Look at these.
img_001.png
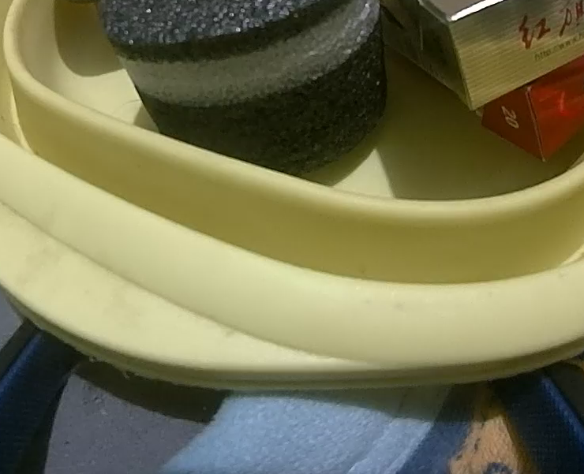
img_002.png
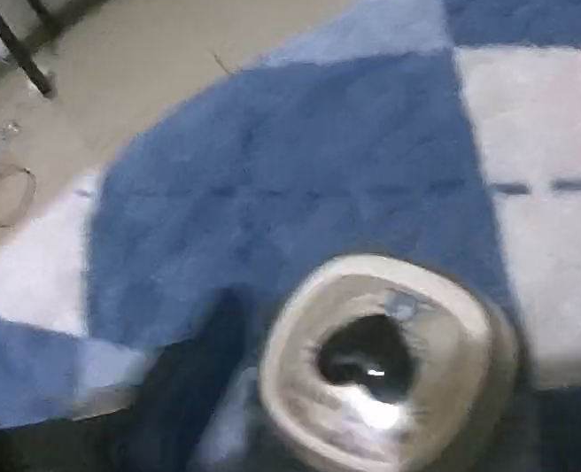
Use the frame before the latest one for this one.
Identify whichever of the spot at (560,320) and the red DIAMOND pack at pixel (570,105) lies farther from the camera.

The red DIAMOND pack at pixel (570,105).

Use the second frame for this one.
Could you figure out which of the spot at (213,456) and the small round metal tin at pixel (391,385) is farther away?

The spot at (213,456).

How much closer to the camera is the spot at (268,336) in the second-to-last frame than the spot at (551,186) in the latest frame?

56 mm.

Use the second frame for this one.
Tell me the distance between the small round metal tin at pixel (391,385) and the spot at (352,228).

58 mm.

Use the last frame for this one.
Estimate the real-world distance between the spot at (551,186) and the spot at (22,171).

1272 mm.

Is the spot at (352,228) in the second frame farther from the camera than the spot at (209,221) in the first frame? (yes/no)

Yes.

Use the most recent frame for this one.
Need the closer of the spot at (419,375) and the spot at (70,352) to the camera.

The spot at (419,375).

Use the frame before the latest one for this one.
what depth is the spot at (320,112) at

96 mm.

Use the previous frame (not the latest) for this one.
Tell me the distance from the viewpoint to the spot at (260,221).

81 mm.

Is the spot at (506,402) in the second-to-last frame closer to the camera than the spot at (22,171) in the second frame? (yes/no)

Yes.

